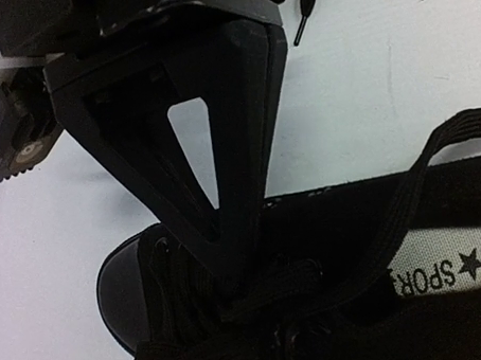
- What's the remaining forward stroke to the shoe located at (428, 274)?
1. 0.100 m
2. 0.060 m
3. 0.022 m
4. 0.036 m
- 3
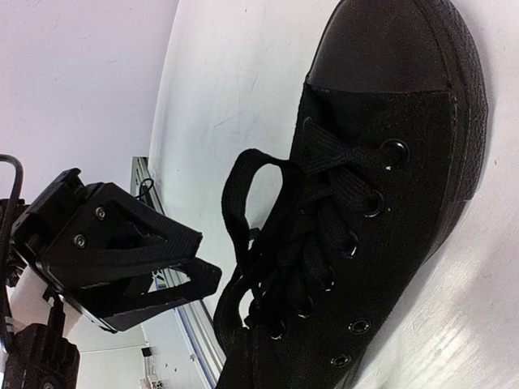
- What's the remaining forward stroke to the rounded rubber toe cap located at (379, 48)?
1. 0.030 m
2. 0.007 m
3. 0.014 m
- 1
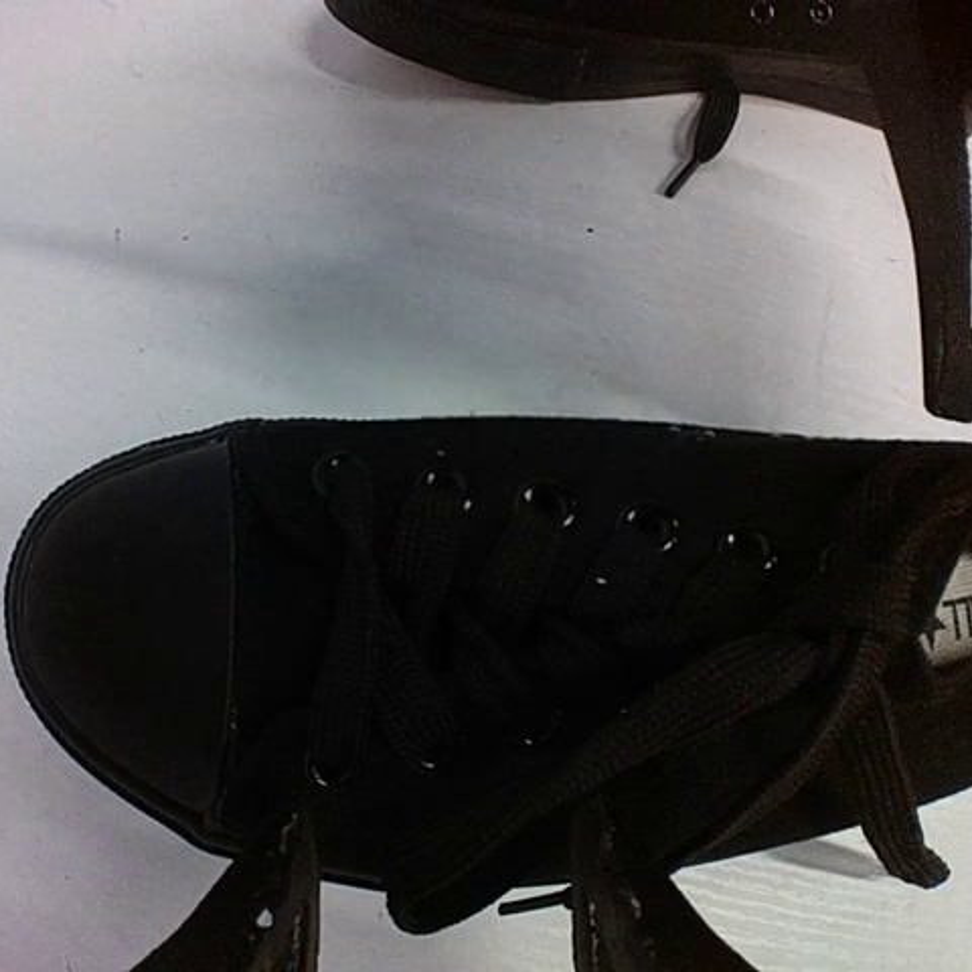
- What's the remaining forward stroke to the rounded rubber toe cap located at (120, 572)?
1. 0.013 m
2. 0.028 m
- 2
